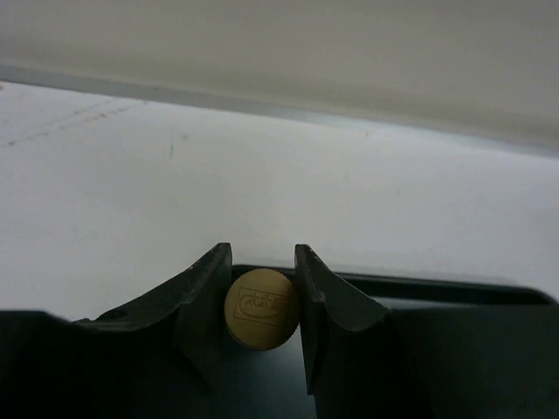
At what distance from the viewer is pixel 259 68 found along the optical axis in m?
0.379

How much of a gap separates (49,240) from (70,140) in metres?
0.119

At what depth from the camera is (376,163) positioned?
391 millimetres

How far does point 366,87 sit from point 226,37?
0.162m

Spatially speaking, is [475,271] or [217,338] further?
[475,271]

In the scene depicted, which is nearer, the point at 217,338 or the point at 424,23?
the point at 217,338

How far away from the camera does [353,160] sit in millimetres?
390

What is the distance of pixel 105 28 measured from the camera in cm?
35.8

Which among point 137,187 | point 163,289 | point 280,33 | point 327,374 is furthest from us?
point 137,187

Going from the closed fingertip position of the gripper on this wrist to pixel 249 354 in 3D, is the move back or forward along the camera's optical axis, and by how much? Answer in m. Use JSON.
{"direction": "forward", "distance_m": 0.149}

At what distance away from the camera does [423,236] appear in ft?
1.170

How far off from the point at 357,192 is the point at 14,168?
1.211 feet

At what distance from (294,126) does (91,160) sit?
0.760 ft

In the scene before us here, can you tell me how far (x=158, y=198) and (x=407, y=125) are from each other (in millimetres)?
306

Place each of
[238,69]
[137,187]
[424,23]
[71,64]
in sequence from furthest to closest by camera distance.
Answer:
[71,64] > [238,69] > [137,187] > [424,23]

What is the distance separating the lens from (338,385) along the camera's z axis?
6.2 cm

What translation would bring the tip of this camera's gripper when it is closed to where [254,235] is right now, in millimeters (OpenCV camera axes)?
(-14, 4, 195)

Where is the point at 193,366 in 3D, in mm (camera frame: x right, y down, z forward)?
(-20, 37, 83)

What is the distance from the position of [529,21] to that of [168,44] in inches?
13.53

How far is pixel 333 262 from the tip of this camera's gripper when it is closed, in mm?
202

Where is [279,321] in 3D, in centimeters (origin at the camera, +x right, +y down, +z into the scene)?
(0.2, 3.8, 11.9)

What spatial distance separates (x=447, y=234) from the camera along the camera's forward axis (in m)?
0.360

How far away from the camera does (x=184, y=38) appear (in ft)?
1.168

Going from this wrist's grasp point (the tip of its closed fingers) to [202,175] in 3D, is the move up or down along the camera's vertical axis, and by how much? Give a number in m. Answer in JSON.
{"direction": "up", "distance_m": 0.058}

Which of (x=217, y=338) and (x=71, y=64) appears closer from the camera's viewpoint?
(x=217, y=338)

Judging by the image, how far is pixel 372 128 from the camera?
1.350 ft

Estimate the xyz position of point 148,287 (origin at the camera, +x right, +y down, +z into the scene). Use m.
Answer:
(-0.116, 0.068, 0.317)
